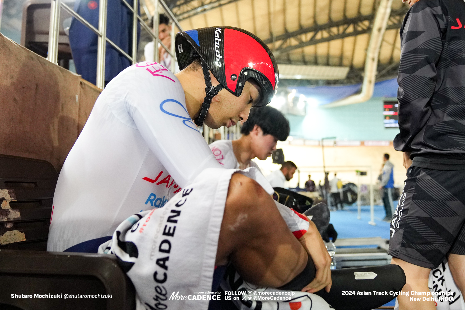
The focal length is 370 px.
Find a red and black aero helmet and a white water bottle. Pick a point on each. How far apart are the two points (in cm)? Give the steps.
Red and black aero helmet: at (229, 62), depth: about 101.2 cm
White water bottle: at (331, 252), depth: about 165.7 cm
Difference in the image plane: about 81.9 cm
Depth difference = 165.7 - 101.2 = 64.5 cm
Distance = sqrt(difference in the image plane^2 + depth difference^2) = sqrt(81.9^2 + 64.5^2) = 104.2 cm
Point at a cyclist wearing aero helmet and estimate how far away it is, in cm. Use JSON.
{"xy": [168, 141], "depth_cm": 86.2}
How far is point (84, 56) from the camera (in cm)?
154.7
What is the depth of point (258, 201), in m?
0.819
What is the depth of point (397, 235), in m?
1.076
